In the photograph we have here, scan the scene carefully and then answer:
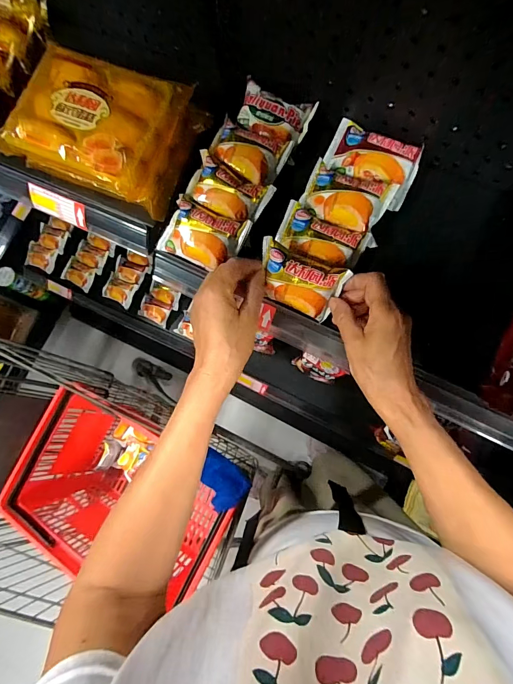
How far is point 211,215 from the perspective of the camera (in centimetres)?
41.2

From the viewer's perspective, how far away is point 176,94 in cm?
40.4

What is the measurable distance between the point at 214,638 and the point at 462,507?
0.237m

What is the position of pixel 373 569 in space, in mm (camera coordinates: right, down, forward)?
(109, 211, 323)

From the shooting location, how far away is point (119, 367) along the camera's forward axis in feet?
4.540

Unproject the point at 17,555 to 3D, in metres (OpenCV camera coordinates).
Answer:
(-0.519, 0.462, 0.755)

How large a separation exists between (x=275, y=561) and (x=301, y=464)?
2.922ft

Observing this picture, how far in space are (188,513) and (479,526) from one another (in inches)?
10.50

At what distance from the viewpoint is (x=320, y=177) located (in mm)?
412

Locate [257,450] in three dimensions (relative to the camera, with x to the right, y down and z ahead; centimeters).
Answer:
(0.2, 32.9, 105.5)

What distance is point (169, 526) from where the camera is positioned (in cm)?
32.9

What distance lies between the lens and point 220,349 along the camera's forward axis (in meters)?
0.347

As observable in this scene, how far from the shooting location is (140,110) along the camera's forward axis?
1.281ft

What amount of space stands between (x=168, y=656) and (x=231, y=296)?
0.965ft

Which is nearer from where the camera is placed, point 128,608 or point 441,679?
point 441,679

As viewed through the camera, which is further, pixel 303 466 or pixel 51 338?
pixel 51 338

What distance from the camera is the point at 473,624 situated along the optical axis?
0.233m

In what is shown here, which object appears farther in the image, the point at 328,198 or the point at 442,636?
the point at 328,198

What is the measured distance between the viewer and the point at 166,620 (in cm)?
28.4

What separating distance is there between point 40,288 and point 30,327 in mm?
162

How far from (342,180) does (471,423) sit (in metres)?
0.335

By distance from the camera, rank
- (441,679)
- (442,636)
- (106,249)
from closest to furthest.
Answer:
(441,679) → (442,636) → (106,249)

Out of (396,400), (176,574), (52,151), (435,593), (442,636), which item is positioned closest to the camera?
(442,636)
